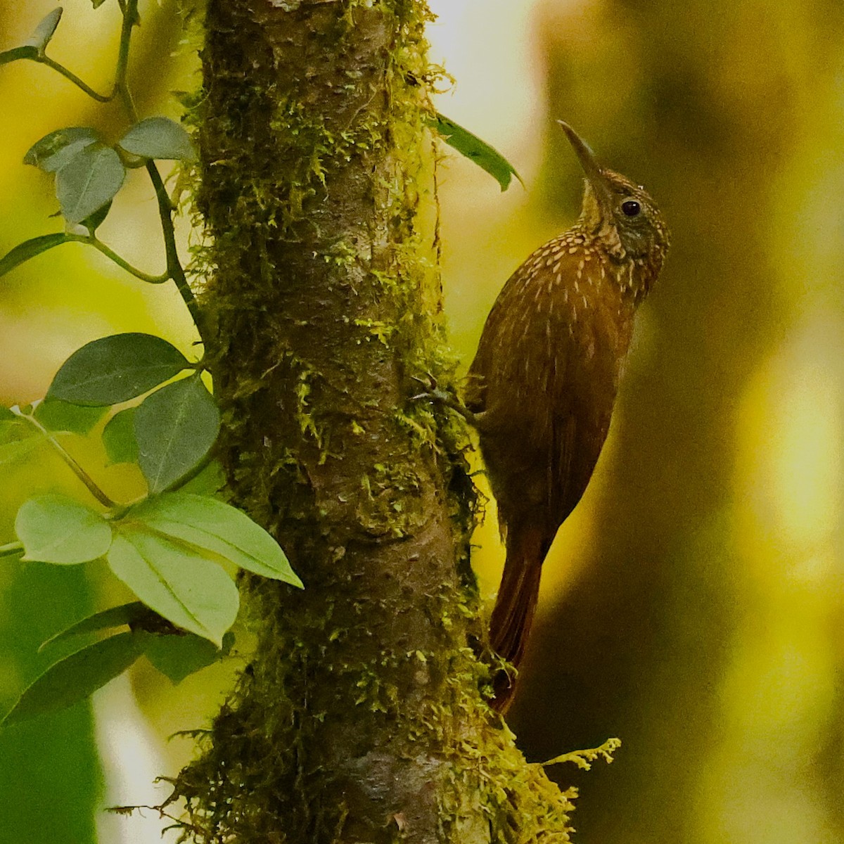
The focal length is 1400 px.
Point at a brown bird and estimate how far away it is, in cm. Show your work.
Position in the image: (558, 378)
Edges: (494, 707), (608, 171)
Size in the image = sqrt((608 - 494)^2 + (707 - 171)^2) = 548 px
True size: about 17.5 cm
Distance = focal length * true size / size in the image = 1400 * 17.5 / 548 = 44.7 cm
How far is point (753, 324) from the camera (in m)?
0.55
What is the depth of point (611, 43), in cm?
53.7
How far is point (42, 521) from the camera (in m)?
0.26
